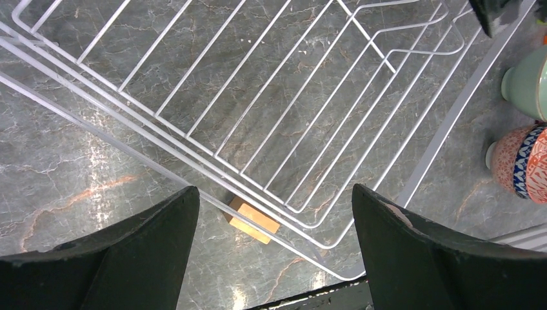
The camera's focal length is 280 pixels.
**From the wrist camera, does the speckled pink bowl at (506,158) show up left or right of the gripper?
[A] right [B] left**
A

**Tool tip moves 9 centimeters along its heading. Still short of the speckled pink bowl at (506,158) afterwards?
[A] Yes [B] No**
A

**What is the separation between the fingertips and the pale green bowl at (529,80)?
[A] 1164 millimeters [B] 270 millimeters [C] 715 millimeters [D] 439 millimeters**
D

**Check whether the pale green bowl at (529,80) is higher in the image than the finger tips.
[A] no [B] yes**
B

